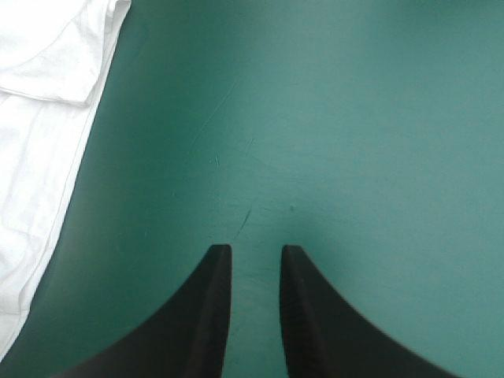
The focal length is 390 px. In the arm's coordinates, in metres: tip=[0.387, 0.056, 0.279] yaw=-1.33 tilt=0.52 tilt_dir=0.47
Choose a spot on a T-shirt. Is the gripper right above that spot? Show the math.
T-shirt: at (39, 103)
Where the gripper would land: (282, 244)
Error right in the picture ≈ -0.224 m
Error up in the picture ≈ 0.123 m
Picture right, in the arm's axes = (cos(yaw), sin(yaw)) = (cos(-1.33), sin(-1.33)) = (0.238, -0.971)
Picture up, in the arm's axes = (-sin(yaw), cos(yaw)) = (0.971, 0.238)
Move = error right * picture right + error up * picture up = -0.224 * (0.238, -0.971) + 0.123 * (0.971, 0.238) = (0.066, 0.247) m
Goal = tip + move = (0.387, 0.056) + (0.066, 0.247) = (0.453, 0.303) m
Length of the move = sqrt(0.066^2 + 0.247^2) = 0.256 m
Lined up (within 0.02 m)? 0.256 >= 0.02, so no
